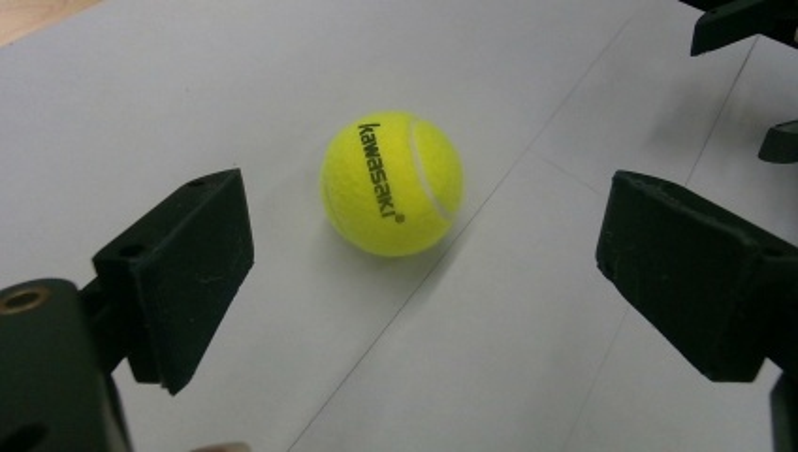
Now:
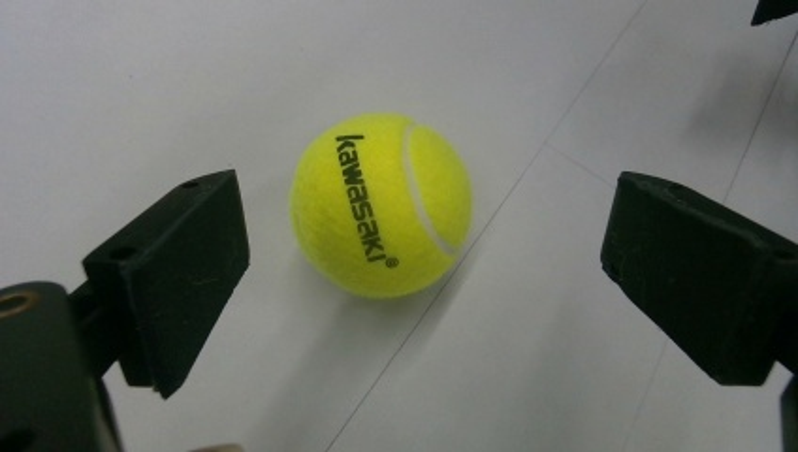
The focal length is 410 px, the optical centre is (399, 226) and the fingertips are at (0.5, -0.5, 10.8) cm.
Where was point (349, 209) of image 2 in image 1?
[368, 176]
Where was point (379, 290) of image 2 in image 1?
[389, 245]
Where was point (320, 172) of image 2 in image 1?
[347, 150]
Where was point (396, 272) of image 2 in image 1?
[403, 226]
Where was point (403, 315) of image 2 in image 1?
[407, 278]
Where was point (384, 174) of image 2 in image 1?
[395, 150]
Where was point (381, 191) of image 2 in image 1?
[393, 162]
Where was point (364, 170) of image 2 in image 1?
[380, 147]
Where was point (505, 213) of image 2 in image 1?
[493, 202]
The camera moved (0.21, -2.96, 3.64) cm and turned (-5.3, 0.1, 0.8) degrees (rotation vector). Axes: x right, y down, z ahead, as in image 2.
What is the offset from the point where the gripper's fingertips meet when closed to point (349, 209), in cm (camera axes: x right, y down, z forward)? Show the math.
Same point in image 1: (368, 176)
Lens distortion: small
Corrected for the turn = (368, 176) rotated by (5.3, -0.1, -0.8) degrees = (366, 137)
Parallax in y = 137 - 209 = -72 px
Pixels from centre = 137 - 226 = -89 px
Depth = (focal length × move down - pixels from centre × move ahead) / parallax = (410 × (-2.96) - (-89) × 3.64) / (-72) = (-1213.6 - (-323.96)) / (-72) = -889.64 / (-72) = 12.4 cm
Right of the camera = (x - centre x) × depth / focal length = (349 - 399) × 12.4 / 410 = -1.5 cm
Down from the camera = (y - centre y) × depth / focal length = (209 - 226) × 12.4 / 410 = -0.5 cm
From the fingertips = (right, down, depth) - fingertips = (-1.5, -0.5, 12.4) - (0.5, -0.5, 10.8) = (-2.0, 0.0, 1.6) cm
Between the fingers? maybe
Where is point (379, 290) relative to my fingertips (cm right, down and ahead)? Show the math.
Same point in image 1: (389, 245)
Lens distortion: small
Corrected for the turn = (389, 245) rotated by (5.3, -0.1, -0.8) degrees = (388, 207)
Parallax in y = 207 - 290 = -83 px
Pixels from centre = 207 - 226 = -19 px
Depth = (focal length × move down - pixels from centre × move ahead) / parallax = (410 × (-2.96) - (-19) × 3.64) / (-83) = (-1213.6 - (-69.16)) / (-83) = -1144.44 / (-83) = 13.8 cm
Right of the camera = (x - centre x) × depth / focal length = (379 - 399) × 13.8 / 410 = -0.7 cm
Down from the camera = (y - centre y) × depth / focal length = (290 - 226) × 13.8 / 410 = 2.2 cm
From the fingertips = (right, down, depth) - fingertips = (-0.7, 2.2, 13.8) - (0.5, -0.5, 10.8) = (-1.2, 2.7, 3.0) cm
Between the fingers? no
